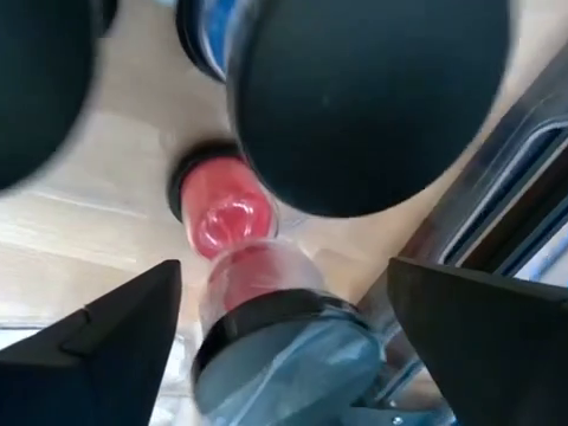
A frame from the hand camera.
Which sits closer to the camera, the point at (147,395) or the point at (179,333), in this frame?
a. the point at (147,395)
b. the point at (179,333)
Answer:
a.
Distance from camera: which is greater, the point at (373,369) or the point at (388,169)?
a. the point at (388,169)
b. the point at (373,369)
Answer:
b.
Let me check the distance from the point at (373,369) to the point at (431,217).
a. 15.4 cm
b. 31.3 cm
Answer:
a.
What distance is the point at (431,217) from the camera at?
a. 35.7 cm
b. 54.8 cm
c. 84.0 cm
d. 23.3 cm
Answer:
d.
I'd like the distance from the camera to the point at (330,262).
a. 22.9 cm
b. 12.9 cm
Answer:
a.
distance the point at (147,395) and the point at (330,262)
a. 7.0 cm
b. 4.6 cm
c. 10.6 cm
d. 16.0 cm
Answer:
d.
